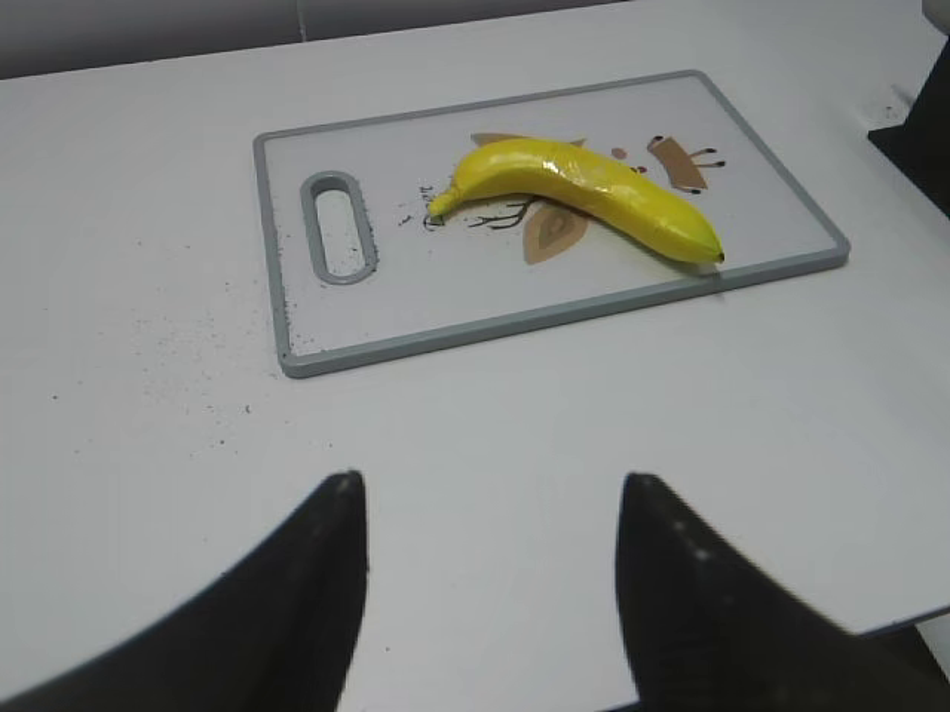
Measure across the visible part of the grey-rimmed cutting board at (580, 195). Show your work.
Real size ≈ 35.9 cm
Opposite edges: (268, 258), (776, 157)
Size in pixels = √((776 - 268)² + (258 - 157)²) = 518 px
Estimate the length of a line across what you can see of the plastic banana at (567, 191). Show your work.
Real size ≈ 16.0 cm
Opposite edges: (456, 171), (703, 216)
Size in pixels = √((703 - 456)² + (216 - 171)²) = 251 px
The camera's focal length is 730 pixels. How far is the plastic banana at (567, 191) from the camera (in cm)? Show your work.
Depth = focal length × real size / size in pixels = 730 × 16.0 / 251 = 46.5 cm
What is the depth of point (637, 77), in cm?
59.7
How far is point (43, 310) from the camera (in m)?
0.458
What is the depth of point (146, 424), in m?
0.402
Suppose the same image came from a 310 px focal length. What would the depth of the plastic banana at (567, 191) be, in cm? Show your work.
Depth = focal length × real size / size in pixels = 310 × 16.0 / 251 = 19.8 cm
